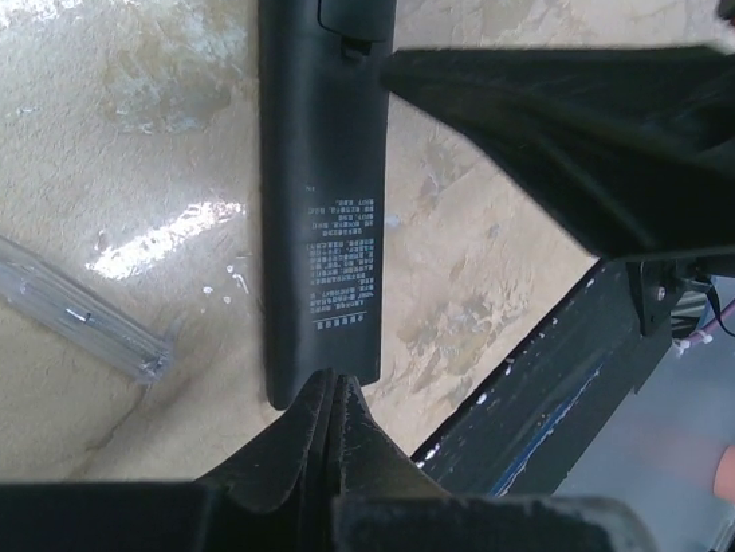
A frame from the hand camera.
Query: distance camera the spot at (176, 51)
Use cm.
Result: Depth: 14.9 cm.
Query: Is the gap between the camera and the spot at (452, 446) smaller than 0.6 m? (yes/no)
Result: Yes.
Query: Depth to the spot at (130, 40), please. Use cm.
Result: The depth is 14.1 cm.
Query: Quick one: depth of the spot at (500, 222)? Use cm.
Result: That's 26.0 cm.
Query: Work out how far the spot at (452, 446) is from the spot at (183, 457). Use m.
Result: I'd say 0.141 m.
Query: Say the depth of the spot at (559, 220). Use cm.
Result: It's 14.3 cm away.
